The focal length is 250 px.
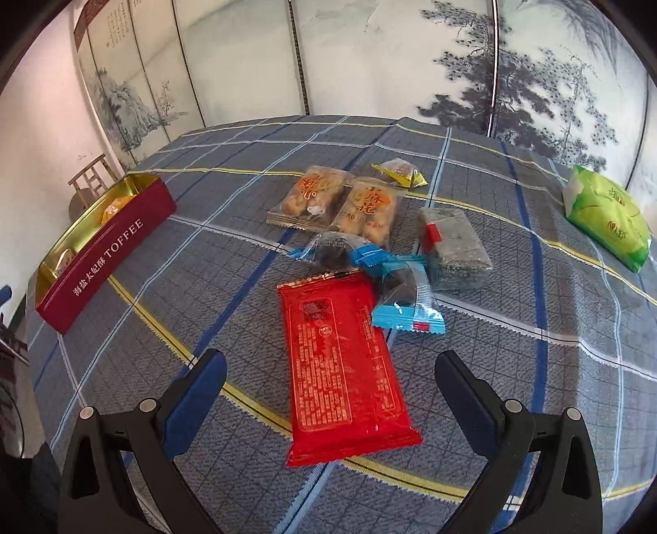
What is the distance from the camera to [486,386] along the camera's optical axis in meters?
0.07

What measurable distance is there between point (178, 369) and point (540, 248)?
0.30 meters

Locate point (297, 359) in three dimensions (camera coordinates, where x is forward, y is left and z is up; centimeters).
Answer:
(12.3, 1.7, -4.1)

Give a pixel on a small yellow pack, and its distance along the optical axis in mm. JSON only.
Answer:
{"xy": [400, 173], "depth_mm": 217}

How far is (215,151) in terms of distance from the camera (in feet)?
1.33

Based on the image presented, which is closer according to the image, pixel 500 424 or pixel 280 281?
pixel 500 424

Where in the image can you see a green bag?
(607,217)

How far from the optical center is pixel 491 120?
0.41 meters

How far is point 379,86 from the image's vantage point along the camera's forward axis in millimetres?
481

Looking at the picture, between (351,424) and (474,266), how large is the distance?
113mm

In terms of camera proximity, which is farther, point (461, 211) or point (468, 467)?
point (461, 211)

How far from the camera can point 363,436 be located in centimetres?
9.6

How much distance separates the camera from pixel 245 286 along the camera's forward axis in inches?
7.04

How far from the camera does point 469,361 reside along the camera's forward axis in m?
0.12

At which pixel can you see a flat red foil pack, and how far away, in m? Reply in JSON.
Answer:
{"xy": [340, 369], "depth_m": 0.117}

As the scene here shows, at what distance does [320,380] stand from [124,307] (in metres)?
0.20

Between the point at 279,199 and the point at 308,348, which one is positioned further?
the point at 279,199

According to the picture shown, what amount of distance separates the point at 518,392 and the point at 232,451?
164 millimetres

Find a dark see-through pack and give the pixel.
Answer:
(456,246)

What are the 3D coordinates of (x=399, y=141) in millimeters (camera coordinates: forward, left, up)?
(323, -103, 200)

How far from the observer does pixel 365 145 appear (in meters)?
0.32
